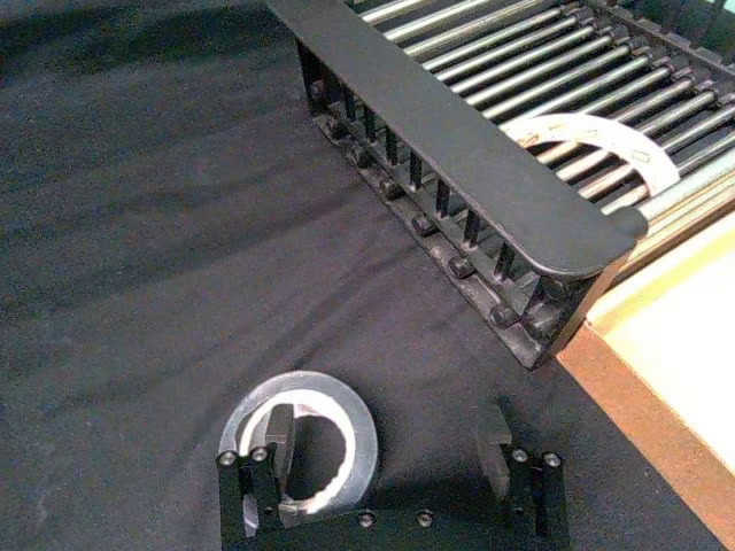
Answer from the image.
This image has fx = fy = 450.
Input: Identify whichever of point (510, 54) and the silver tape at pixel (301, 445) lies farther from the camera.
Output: point (510, 54)
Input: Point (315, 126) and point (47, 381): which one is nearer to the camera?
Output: point (47, 381)
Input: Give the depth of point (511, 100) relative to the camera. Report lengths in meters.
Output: 0.279
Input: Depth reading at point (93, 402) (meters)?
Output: 0.207
